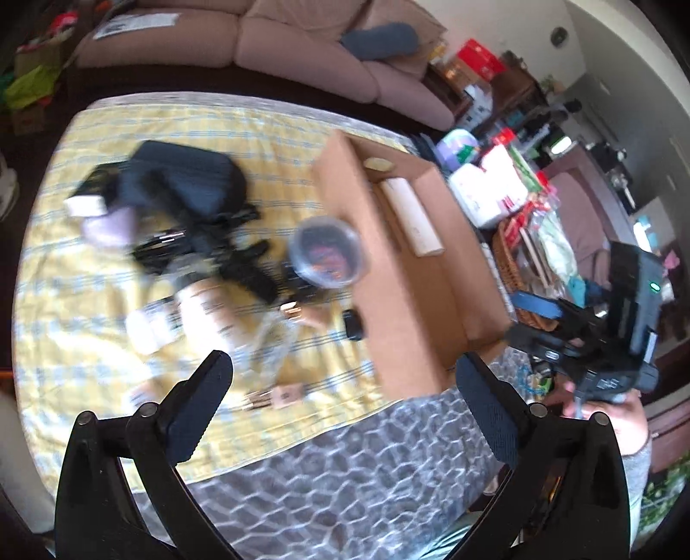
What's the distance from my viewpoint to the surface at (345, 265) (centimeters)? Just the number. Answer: 27.9
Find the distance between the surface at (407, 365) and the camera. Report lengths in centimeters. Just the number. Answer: 25.6
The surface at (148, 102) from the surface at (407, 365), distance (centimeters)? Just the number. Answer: 55.4
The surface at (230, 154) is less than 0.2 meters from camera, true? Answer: no
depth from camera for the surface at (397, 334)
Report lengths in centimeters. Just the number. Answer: 26.6
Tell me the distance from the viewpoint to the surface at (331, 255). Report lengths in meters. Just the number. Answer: 0.275
